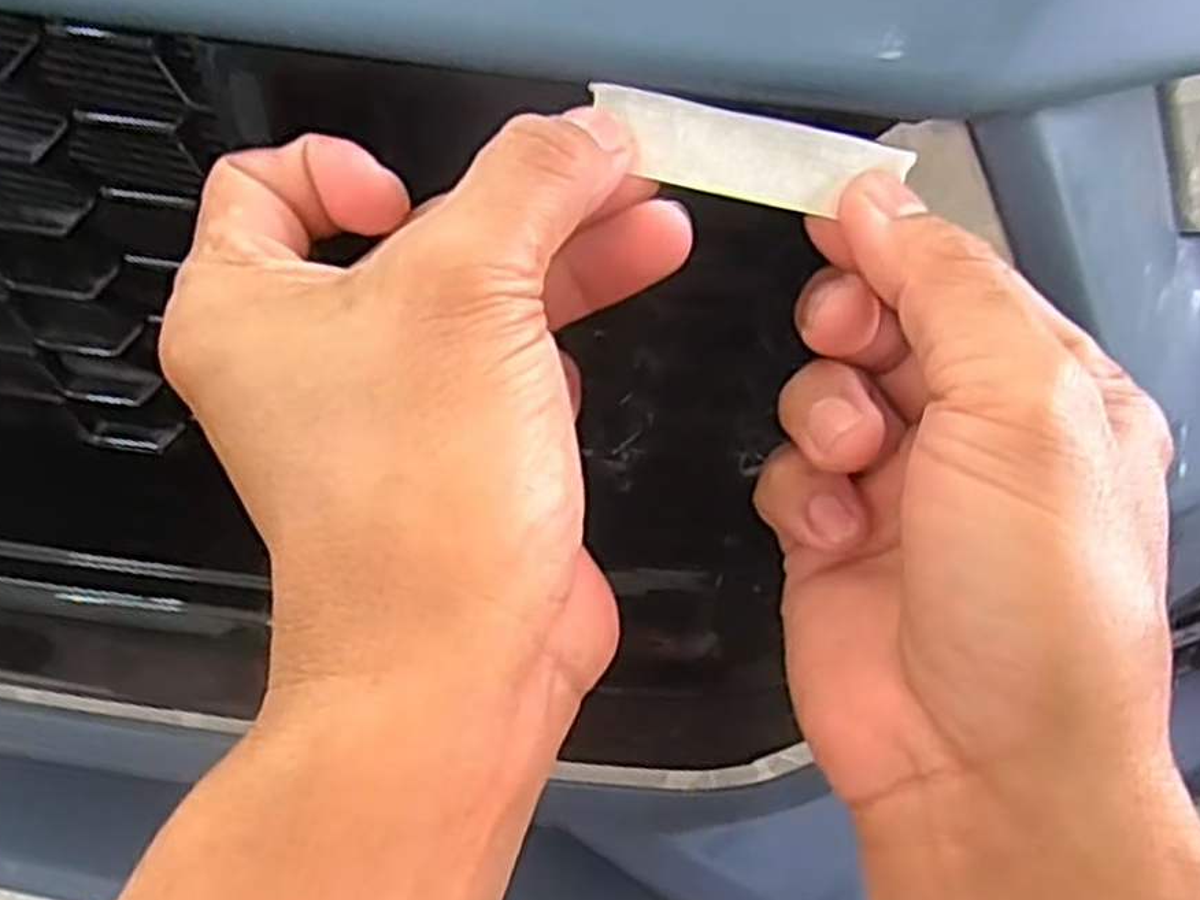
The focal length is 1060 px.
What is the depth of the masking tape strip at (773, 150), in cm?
22.0
